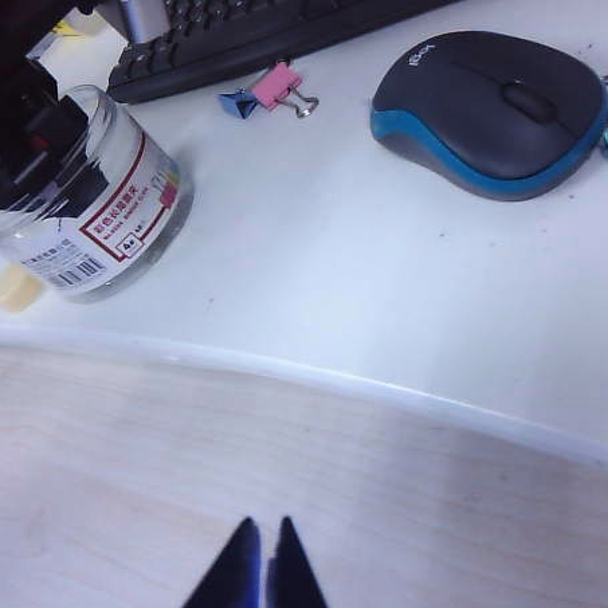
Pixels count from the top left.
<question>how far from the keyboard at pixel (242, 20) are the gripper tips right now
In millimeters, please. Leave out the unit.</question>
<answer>362</answer>
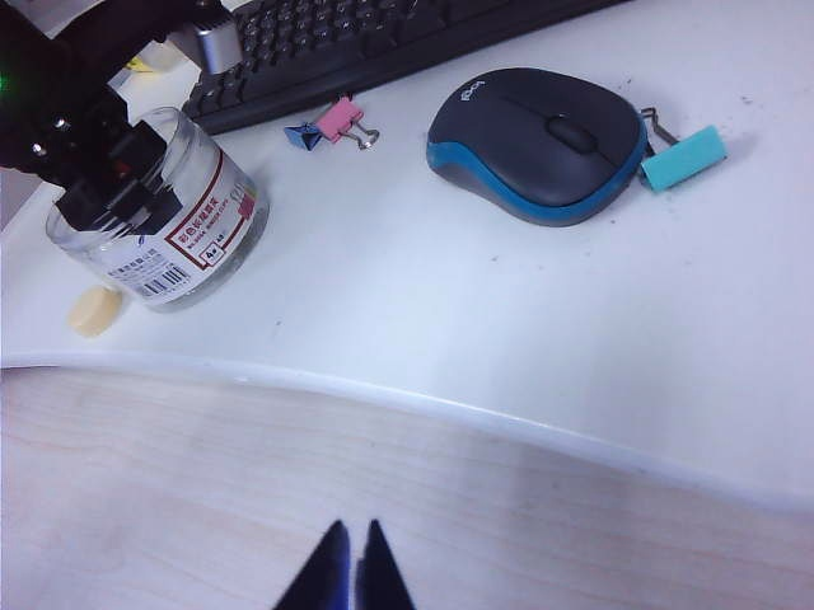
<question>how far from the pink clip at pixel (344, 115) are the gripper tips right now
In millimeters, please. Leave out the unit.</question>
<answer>302</answer>
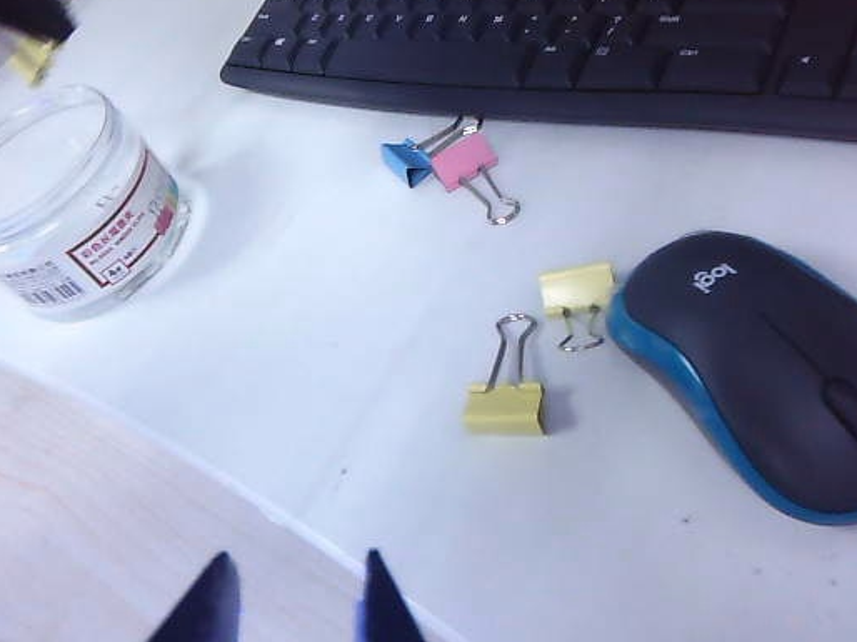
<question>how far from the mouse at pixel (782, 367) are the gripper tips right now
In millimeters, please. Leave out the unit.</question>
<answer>158</answer>
